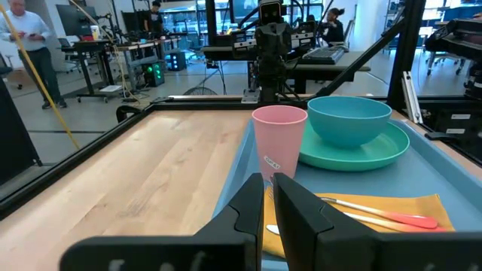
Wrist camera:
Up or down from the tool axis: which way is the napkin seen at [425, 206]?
down
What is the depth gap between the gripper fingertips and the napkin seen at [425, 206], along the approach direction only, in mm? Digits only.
167
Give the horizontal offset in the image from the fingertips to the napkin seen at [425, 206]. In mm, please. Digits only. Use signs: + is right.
+225
